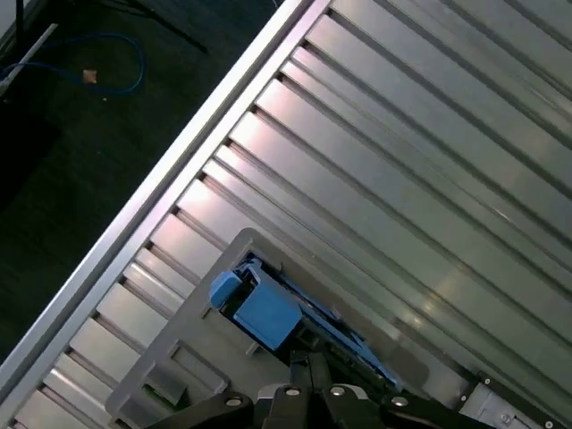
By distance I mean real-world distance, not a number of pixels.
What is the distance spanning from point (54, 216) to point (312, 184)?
3.560 ft

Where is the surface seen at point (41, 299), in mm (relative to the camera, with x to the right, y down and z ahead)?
(-768, 256, 1097)

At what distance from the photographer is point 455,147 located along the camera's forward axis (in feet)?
1.089

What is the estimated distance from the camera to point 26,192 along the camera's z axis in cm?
110.5

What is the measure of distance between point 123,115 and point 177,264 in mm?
980

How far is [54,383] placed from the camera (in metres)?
0.313

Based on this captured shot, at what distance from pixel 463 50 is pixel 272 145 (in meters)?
0.205

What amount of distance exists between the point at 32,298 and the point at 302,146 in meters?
1.162

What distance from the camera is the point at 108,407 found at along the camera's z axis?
1.010 ft

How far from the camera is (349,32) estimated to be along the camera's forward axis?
13.18 inches

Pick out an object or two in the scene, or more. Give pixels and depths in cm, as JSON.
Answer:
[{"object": "plate", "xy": [187, 357], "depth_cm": 30.3}, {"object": "worktop", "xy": [402, 133], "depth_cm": 33.2}, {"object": "disk", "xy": [264, 313], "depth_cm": 16.6}]

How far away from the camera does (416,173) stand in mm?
332

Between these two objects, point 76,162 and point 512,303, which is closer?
point 512,303

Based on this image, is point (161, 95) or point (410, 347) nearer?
point (410, 347)

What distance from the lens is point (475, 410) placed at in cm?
31.4

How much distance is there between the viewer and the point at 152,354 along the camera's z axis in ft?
1.017

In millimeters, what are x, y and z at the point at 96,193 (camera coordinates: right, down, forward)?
(-601, -79, 1110)
